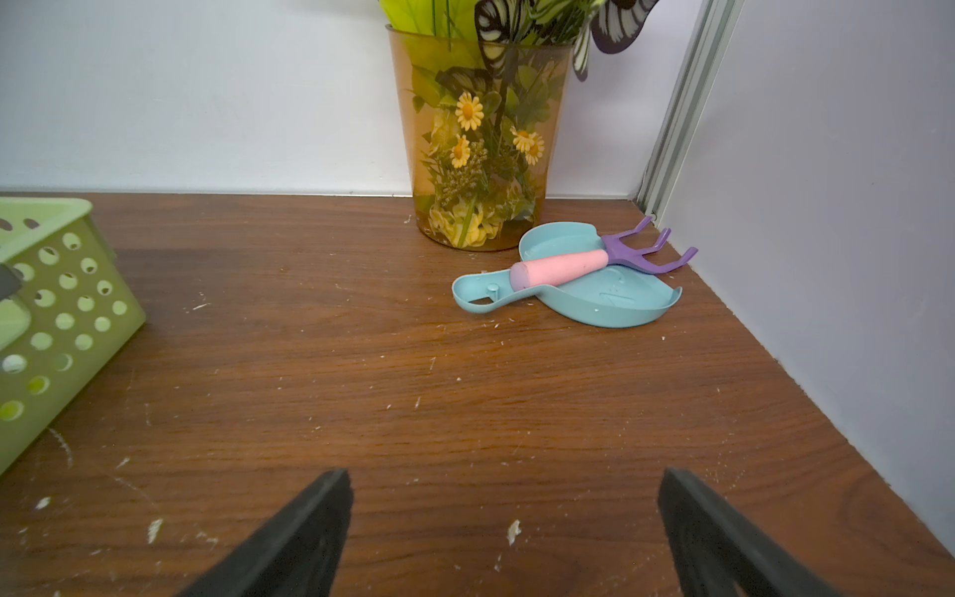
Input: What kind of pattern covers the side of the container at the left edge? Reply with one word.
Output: Holes
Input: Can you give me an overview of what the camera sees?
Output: A worn brown wood-look surface stands against pale walls, with a translucent amber vase of artificial-looking flowers and butterfly shapes at the back. A purple rake with a pink handle rests on a light blue plastic piece near the vase, and part of a green basket shows on the left. Two dark, blurry gripper fingers reach in from the bottom.
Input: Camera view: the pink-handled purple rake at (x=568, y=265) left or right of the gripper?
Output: Right.
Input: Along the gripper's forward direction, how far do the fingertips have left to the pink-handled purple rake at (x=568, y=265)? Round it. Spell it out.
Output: Twenty-one centimetres.
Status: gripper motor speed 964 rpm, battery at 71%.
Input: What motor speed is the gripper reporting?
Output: The gripper motor speed is 964 rpm.
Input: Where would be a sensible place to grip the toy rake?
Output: Around its pink handle
